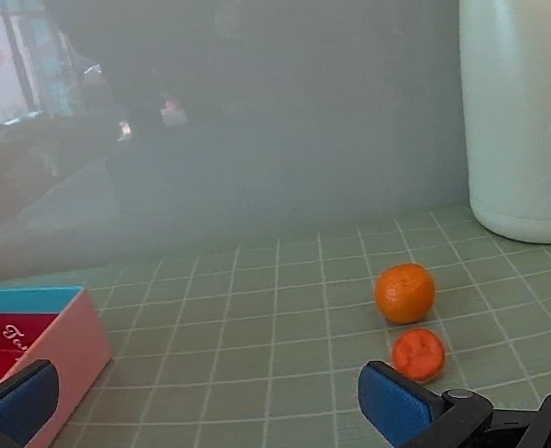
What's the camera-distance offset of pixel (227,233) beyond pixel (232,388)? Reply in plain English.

Subtracting the depth of pixel (232,388) from that of pixel (227,233) gives 232 mm.

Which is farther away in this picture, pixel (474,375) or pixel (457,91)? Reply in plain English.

Of pixel (474,375) and pixel (457,91), the more remote from the camera is pixel (457,91).

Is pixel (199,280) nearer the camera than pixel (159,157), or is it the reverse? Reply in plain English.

From the camera's viewpoint, the closer of pixel (199,280) and pixel (159,157) is pixel (199,280).

